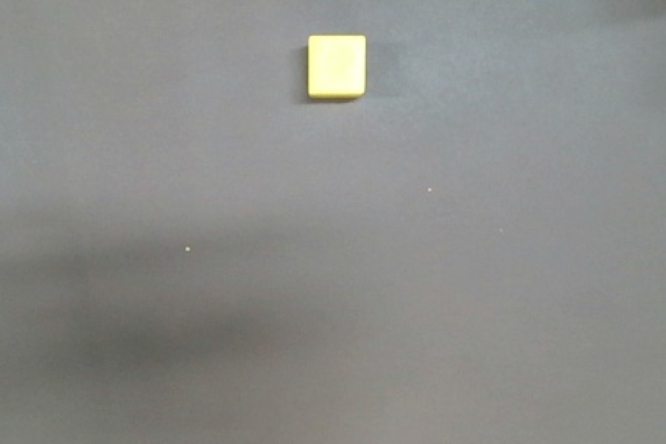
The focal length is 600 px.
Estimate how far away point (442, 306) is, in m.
0.61
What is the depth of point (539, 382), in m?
0.62
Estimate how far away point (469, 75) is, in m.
0.56
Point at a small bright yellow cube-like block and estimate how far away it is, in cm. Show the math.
Position in the image: (335, 58)
Edge pixels: (336, 35), (336, 98)
Span in pixels = 98 − 35 = 63 px
True span ≈ 5.4 cm
Depth = focal length × true span / span in pixels = 600 × 5.4 / 63 = 51.4 cm
